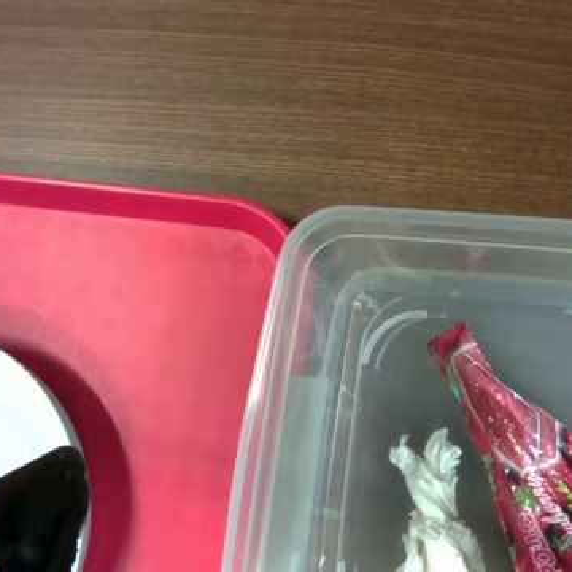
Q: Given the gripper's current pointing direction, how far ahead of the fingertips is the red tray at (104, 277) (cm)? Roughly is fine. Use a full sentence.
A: Only counting the approach direction, the red tray is forward of the fingertip plane by 18 cm.
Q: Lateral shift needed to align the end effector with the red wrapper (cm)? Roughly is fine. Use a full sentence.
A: Centering the tool tip on the red wrapper calls for a sideways translation of 8 cm right.
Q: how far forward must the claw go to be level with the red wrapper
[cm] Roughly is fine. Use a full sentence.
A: Along the tool axis, the red wrapper sits beyond the tool tip by 9 cm.
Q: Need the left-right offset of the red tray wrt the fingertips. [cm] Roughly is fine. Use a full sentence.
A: The lateral move that lines the hand up with the red tray is 12 cm left.
